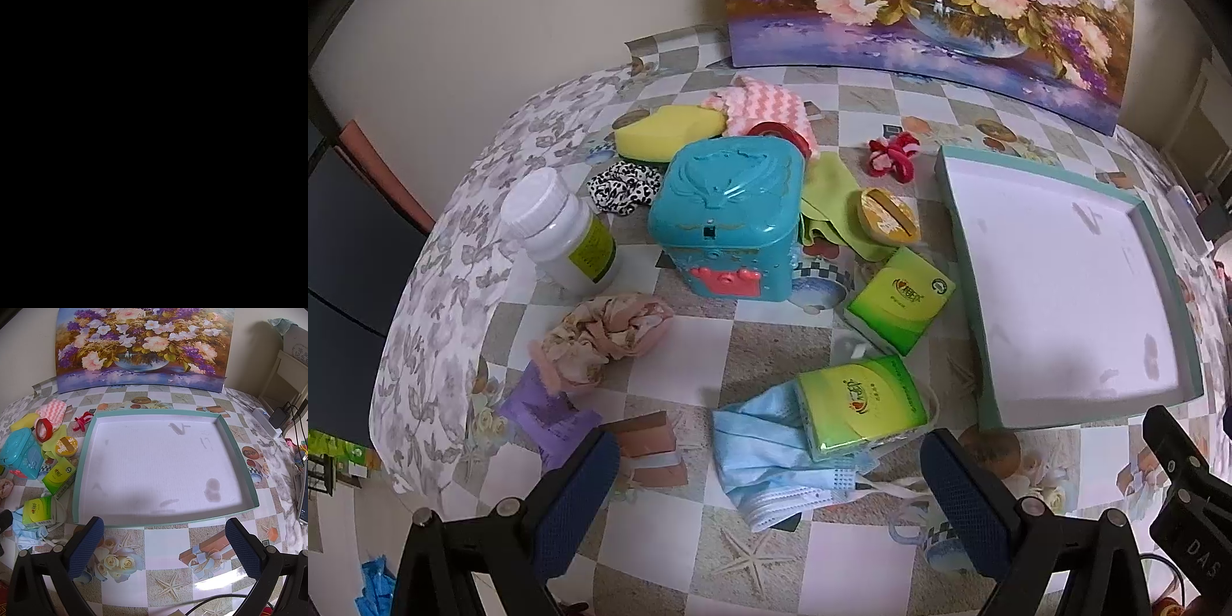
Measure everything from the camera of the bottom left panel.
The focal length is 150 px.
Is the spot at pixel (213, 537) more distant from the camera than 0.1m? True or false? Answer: True
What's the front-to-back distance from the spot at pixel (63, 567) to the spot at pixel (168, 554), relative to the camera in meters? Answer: 0.129m
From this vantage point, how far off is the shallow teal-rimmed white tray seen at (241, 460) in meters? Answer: 0.245m
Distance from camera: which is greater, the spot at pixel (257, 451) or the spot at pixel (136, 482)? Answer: The spot at pixel (257, 451)
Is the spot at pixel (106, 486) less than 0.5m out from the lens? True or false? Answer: True
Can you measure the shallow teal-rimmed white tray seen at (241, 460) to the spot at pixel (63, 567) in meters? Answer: 0.297m
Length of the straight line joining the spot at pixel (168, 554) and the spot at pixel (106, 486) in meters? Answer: 0.143m
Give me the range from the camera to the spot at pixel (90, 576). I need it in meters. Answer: 0.146m
